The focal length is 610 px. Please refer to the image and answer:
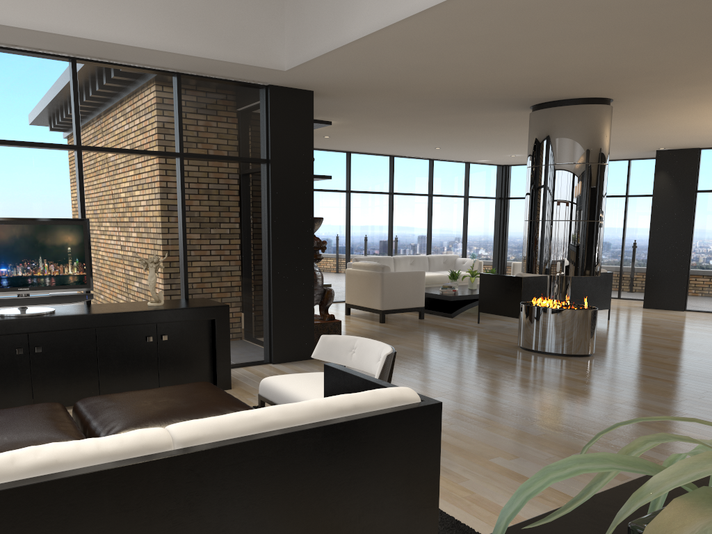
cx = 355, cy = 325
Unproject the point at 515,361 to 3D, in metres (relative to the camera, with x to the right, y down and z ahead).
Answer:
(1.69, 0.38, 6.51)

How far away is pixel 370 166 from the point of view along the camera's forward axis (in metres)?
11.5

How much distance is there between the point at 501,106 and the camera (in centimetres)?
680

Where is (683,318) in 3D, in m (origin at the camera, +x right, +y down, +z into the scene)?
(5.19, -0.11, 9.73)

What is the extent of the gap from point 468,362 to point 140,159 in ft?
12.3

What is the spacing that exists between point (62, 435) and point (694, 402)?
471cm

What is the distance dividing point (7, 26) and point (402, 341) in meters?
5.03

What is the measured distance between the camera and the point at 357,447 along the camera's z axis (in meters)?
2.16

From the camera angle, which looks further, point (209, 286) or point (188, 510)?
point (209, 286)

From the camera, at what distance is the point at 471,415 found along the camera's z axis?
466cm

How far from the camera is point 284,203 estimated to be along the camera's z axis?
612 cm

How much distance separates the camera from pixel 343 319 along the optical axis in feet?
30.7

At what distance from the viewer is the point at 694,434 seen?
14.0ft

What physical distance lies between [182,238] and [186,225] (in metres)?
0.14

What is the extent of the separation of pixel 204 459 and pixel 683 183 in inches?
424

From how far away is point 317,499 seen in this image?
2.09 metres

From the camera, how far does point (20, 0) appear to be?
420 centimetres

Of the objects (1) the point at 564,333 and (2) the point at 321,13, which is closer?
(2) the point at 321,13

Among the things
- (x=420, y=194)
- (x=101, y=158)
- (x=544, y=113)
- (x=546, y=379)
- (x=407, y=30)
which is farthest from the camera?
(x=420, y=194)

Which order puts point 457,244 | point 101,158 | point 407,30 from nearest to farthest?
point 407,30 → point 101,158 → point 457,244

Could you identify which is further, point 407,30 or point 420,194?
point 420,194

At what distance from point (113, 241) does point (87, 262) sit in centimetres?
60

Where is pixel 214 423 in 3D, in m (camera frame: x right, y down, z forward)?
(-0.45, 0.31, 1.93)
